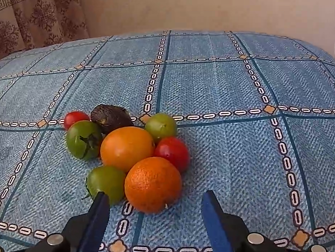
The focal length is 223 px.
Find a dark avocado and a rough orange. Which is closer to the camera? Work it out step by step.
Dark avocado: at (111, 117), depth ≈ 18.5 cm
Rough orange: at (153, 184), depth ≈ 13.6 cm
Depths: 13.6 < 18.5
Closer: rough orange
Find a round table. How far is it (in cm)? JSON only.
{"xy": [284, 161], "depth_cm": 16.4}
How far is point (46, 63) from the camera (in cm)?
36.4
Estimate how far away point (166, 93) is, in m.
0.249
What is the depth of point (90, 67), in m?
0.326
